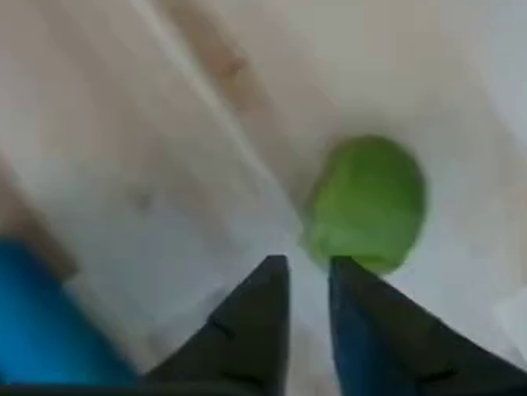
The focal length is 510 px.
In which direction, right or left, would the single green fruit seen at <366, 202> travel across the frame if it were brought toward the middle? Left
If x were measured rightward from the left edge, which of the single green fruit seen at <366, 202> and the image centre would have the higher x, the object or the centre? The object
